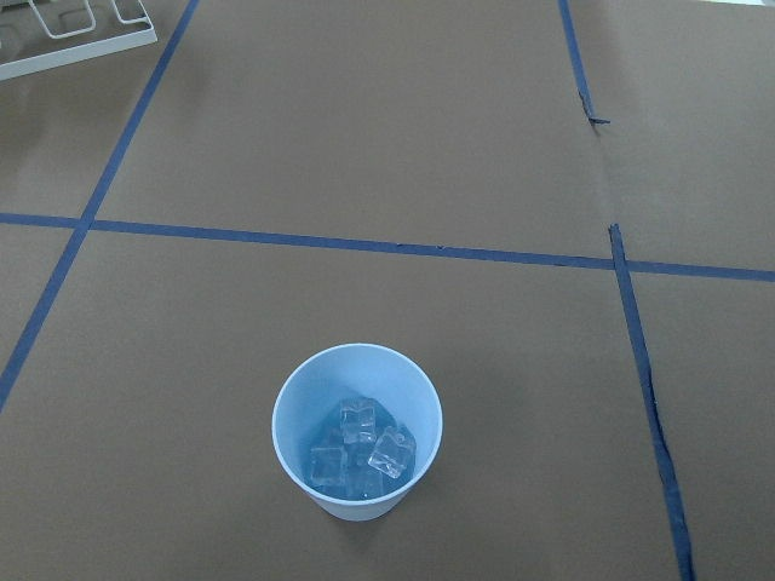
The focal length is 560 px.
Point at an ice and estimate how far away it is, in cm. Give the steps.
Pixel: (391, 456)
Edge pixels: (382, 471), (405, 431)
Apparent size = sqrt((405 - 382)^2 + (471 - 431)^2) = 46 px
Actual size: about 2.5 cm
Depth = focal length * actual size / apparent size = 560 * 2.5 / 46 = 30.4 cm
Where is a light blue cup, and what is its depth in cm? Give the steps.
Pixel: (375, 372)
Edge pixels: (298, 484), (417, 365)
Apparent size = sqrt((417 - 298)^2 + (484 - 365)^2) = 168 px
Actual size: about 8.5 cm
Depth = focal length * actual size / apparent size = 560 * 8.5 / 168 = 28.3 cm
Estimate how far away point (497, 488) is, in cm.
32.2
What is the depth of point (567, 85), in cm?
54.0
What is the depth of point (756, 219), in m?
0.451
